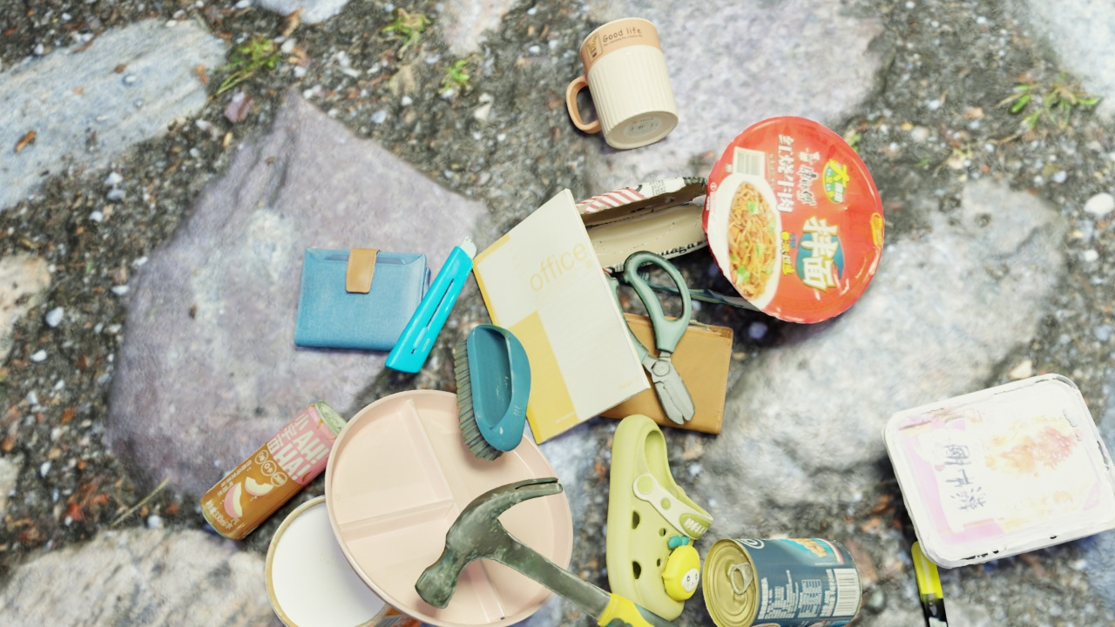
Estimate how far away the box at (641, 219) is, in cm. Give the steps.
Opposite edges: (580, 216), (706, 184)
Physical span across the view ~ 12.9 cm
Apparent span = sqrt((706 - 580)**2 + (216 - 184)**2) = 130 px
Focal length ~ 800 px
Distance = focal length * physical span / apparent span = 800 * 12.9 / 130 = 79.4 cm
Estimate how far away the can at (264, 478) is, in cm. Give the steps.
Opposite edges: (211, 527), (341, 417)
Physical span across the view ~ 16.6 cm
Apparent span = sqrt((341 - 211)**2 + (527 - 417)**2) = 170 px
Distance = focal length * physical span / apparent span = 800 * 16.6 / 170 = 78.1 cm
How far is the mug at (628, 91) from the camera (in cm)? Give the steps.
Opposite edges: (621, 18), (621, 149)
Physical span across the view ~ 13.7 cm
Apparent span = 149 - 18 = 131 px
Distance = focal length * physical span / apparent span = 800 * 13.7 / 131 = 83.7 cm
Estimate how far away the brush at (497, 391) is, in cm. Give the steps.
Opposite edges: (490, 323), (490, 460)
Physical span across the view ~ 12.8 cm
Apparent span = 460 - 323 = 137 px
Distance = focal length * physical span / apparent span = 800 * 12.8 / 137 = 74.7 cm
